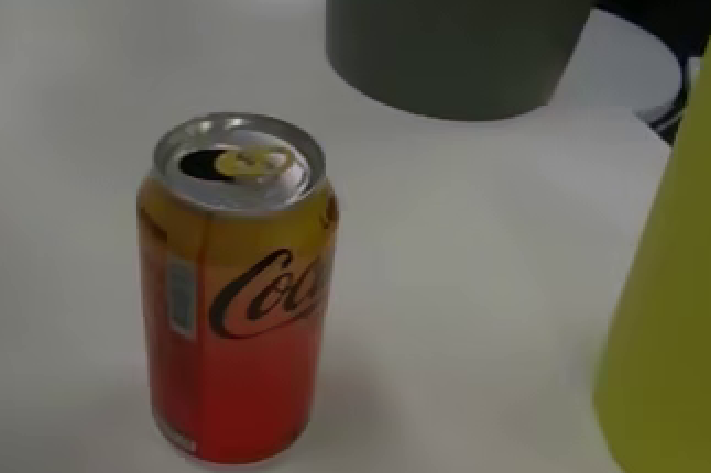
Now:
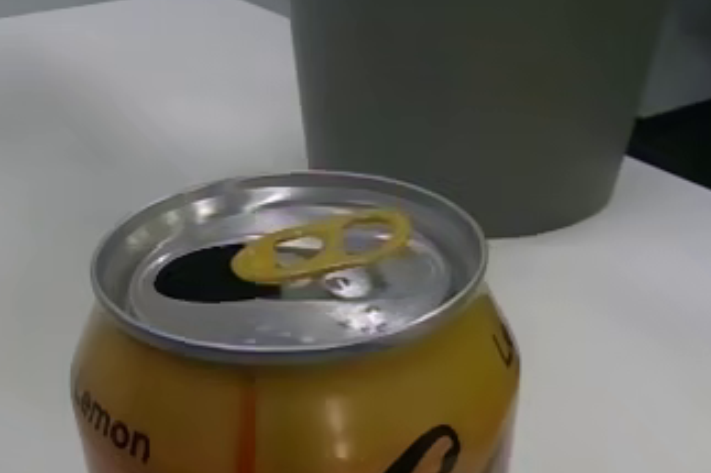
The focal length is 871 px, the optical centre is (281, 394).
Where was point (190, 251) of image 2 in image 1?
[196, 150]
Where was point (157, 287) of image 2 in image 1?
[179, 166]
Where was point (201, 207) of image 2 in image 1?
[204, 125]
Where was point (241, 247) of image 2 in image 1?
[220, 152]
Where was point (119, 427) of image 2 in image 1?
[155, 226]
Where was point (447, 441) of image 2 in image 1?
[286, 255]
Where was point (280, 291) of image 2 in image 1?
[233, 179]
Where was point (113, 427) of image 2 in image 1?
[153, 225]
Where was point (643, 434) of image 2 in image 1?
[486, 278]
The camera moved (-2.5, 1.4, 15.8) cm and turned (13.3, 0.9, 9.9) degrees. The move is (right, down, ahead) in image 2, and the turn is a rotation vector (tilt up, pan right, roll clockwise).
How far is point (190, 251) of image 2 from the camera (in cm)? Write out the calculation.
Match in image 1: (196, 150)
Lens distortion: small
With the camera's turn undone = (196, 150) rotated by (-13.3, -0.9, -9.9) degrees = (163, 376)
Shift in y = 376 − 251 = 125 px
Pixels from centre = 376 − 394 = -18 px
Depth = (focal length × move down − pixels from centre × move ahead) / shift = (871 × 1.4 − (-18) × 15.8) / 125 = (1219.4 − (-284.4)) / 125 = 1503.8 / 125 = 12.0 cm
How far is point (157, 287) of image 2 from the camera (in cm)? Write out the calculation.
Match in image 1: (179, 166)
Lens distortion: small
With the camera's turn undone = (179, 166) rotated by (-13.3, -0.9, -9.9) degrees = (149, 393)
Shift in y = 393 − 287 = 106 px
Pixels from centre = 393 − 394 = -1 px
Depth = (focal length × move down − pixels from centre × move ahead) / shift = (871 × 1.4 − (-1) × 15.8) / 106 = (1219.4 − (-15.8)) / 106 = 1235.2 / 106 = 11.7 cm
